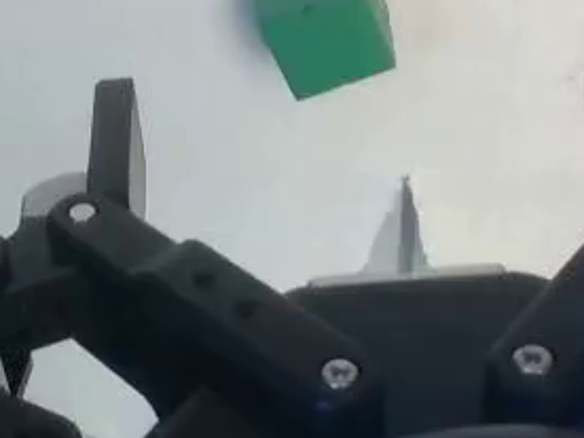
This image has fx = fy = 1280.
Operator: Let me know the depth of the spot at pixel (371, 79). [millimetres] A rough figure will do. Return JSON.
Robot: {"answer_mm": 661}
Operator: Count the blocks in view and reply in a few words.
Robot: Just one block.
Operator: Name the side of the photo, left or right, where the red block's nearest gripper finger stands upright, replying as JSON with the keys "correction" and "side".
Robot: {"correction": "The block is green, not red.", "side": "left"}
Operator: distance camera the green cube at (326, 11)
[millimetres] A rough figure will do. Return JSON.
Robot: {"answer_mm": 571}
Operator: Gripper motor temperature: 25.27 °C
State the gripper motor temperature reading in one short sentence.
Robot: The gripper motor temperature is 25.27 °C.
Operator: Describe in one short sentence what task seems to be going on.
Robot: The robot seems to be approaching a block with its gripper open, perhaps to pick it up.
